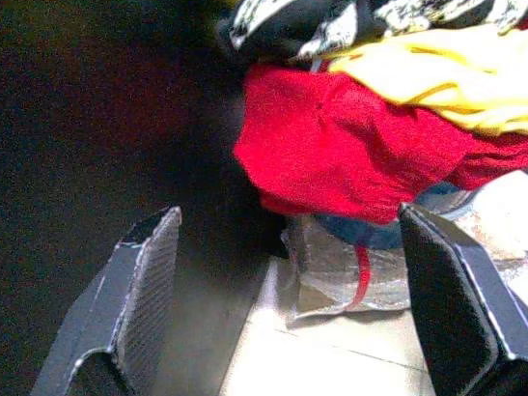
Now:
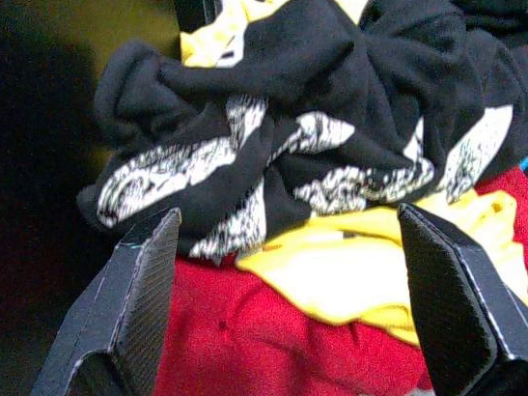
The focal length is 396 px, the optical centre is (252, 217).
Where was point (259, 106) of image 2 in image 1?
out of view
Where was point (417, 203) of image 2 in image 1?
[468, 27]
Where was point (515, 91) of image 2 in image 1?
out of view
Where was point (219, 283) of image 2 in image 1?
[316, 83]
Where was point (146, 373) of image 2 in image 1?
on the gripper
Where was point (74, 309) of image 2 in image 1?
on the gripper
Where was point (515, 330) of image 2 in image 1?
on the gripper
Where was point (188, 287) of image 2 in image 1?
[292, 90]
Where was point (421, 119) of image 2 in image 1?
out of view
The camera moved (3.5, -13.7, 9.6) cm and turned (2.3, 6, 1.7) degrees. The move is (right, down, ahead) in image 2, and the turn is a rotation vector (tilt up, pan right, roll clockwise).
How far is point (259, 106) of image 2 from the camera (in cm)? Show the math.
In image 1: out of view, so can't triangulate
Depth by eye ≈ 19.6 cm
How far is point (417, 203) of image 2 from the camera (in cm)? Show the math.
In image 1: (468, 27)
Lens distortion: small
Without the rotation = (468, 27) rotated by (-2.3, -6, -1.7) degrees = (409, 49)
Shift in y = 49 - 203 = -154 px
Pixels from centre = 49 - 217 = -168 px
Depth = (focal length * move down - pixels from centre * move ahead) / shift = (396 * (-13.7) - (-168) * 9.6) / (-154) = (-5425.2 - (-1612.8)) / (-154) = -3812.4 / (-154) = 24.8 cm
